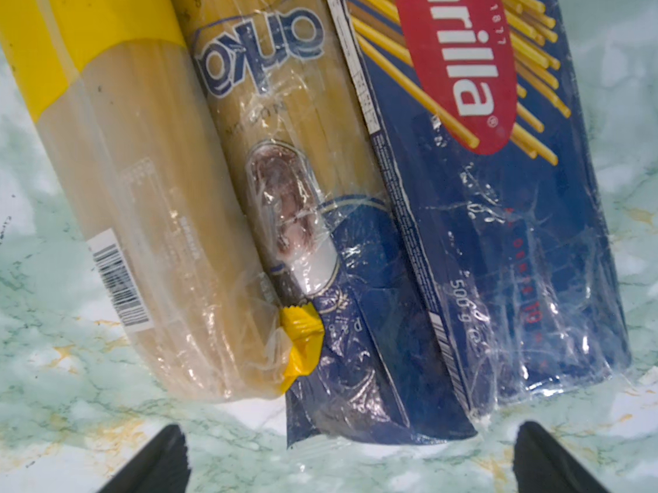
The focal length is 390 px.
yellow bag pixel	(x=96, y=62)
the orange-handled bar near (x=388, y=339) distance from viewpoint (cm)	Not in this picture.
